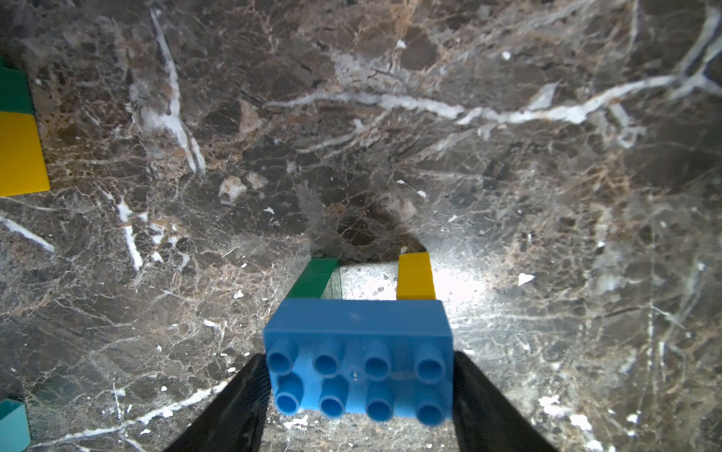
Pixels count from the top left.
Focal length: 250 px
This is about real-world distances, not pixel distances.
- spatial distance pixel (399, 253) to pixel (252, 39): 121 millimeters
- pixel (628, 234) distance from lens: 125 millimeters
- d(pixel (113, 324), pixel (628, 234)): 302 millimeters
